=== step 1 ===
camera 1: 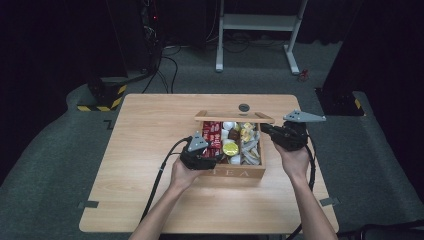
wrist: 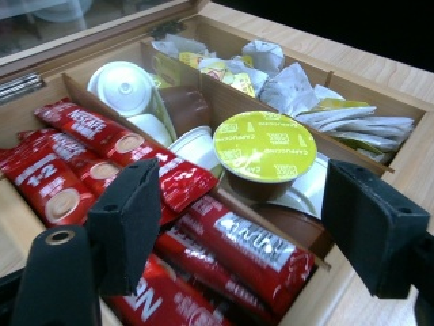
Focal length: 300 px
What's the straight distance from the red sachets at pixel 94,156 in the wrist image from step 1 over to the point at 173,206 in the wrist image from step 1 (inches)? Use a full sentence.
The Euclidean distance from the red sachets at pixel 94,156 in the wrist image from step 1 to the point at 173,206 in the wrist image from step 1 measures 2.5 inches.
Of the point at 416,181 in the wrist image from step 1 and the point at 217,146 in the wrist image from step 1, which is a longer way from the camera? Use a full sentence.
Looking at the point at 416,181 in the wrist image from step 1 and the point at 217,146 in the wrist image from step 1, the one further back is the point at 416,181 in the wrist image from step 1.
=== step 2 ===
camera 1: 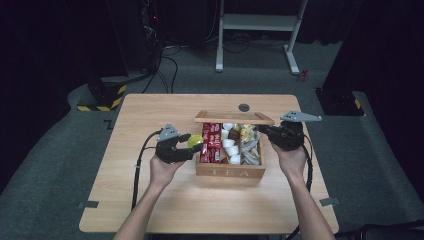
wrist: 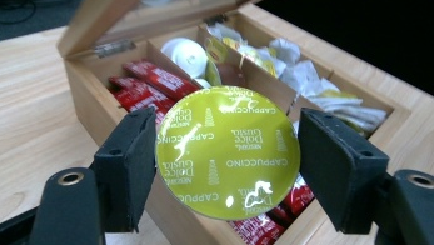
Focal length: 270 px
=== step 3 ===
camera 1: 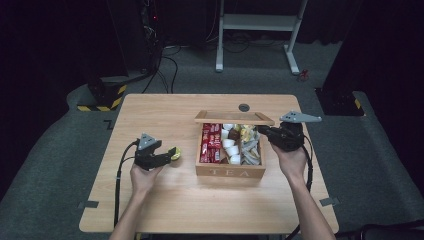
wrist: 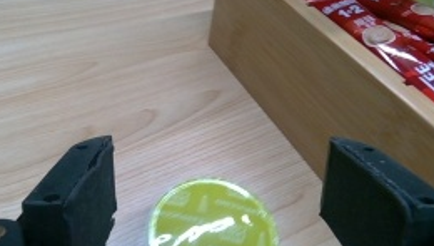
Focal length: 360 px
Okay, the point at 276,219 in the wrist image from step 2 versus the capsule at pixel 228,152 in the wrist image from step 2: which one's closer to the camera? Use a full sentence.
Between the point at 276,219 in the wrist image from step 2 and the capsule at pixel 228,152 in the wrist image from step 2, the lens is nearest to the capsule at pixel 228,152 in the wrist image from step 2.
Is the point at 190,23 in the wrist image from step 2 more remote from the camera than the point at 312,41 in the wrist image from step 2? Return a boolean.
False
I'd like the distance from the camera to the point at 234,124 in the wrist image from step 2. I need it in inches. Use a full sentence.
The point at 234,124 in the wrist image from step 2 lies at roughly 3.7 inches from the camera.
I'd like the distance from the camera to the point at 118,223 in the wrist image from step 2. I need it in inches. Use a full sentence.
Relative to the camera, the point at 118,223 in the wrist image from step 2 sits at a depth of 2.7 inches.
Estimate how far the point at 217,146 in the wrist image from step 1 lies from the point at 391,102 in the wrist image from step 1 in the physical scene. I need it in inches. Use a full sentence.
A string stretched from the point at 391,102 in the wrist image from step 1 to the point at 217,146 in the wrist image from step 1 would measure 5.2 inches.
